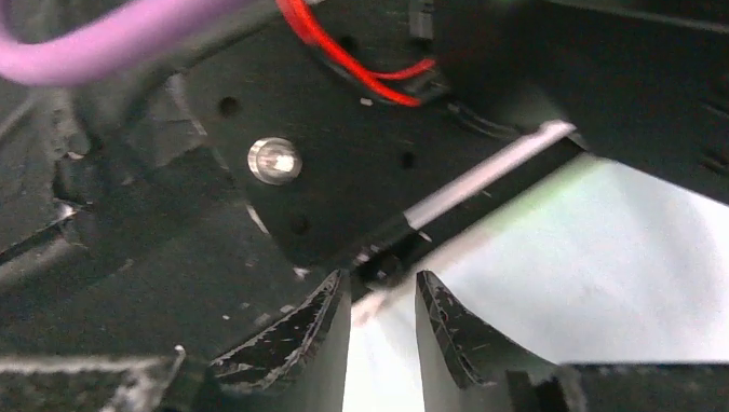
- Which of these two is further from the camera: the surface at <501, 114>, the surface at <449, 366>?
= surface at <501, 114>
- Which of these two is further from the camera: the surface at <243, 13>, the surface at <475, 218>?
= surface at <475, 218>
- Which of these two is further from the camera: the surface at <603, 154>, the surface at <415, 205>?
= surface at <415, 205>
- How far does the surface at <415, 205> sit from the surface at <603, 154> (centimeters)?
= 7.2
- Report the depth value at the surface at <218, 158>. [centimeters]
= 14.3
